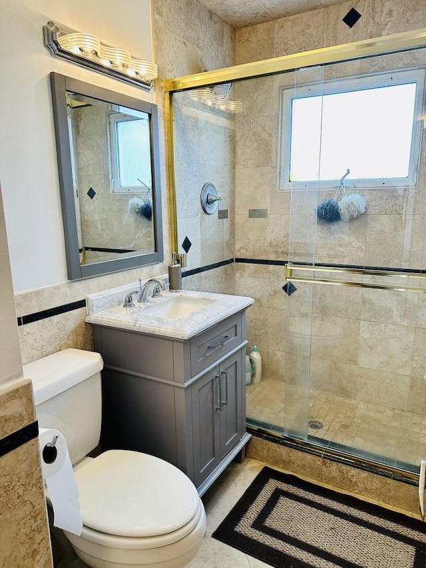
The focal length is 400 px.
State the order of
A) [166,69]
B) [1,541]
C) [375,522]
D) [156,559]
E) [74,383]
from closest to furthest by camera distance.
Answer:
[1,541]
[156,559]
[74,383]
[375,522]
[166,69]

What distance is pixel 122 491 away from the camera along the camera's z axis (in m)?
1.40

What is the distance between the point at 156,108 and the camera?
2.22 metres

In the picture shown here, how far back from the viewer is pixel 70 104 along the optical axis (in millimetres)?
1704

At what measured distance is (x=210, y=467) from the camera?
1910 mm

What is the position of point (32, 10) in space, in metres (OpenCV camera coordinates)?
(-0.68, -1.03, 1.52)

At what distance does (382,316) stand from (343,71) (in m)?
1.54

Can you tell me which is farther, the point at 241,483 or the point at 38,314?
the point at 241,483

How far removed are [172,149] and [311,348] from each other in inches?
62.3

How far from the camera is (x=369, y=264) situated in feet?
8.49

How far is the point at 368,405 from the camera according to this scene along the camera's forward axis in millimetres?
2670

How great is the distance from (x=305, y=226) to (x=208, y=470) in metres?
1.50

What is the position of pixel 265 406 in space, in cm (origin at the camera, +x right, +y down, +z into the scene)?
(33, 78, 257)

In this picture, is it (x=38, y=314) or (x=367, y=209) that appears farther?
(x=367, y=209)

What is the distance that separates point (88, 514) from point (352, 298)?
6.70ft

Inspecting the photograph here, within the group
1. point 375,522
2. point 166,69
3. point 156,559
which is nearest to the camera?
point 156,559

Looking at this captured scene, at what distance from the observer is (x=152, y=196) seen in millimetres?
2240

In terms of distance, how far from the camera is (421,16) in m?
2.30

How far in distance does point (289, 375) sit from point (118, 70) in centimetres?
203

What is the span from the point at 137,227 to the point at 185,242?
44 cm

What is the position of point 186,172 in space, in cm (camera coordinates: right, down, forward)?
(-17, -70, 251)

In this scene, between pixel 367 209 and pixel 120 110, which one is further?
pixel 367 209

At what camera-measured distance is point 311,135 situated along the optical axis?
98.7 inches
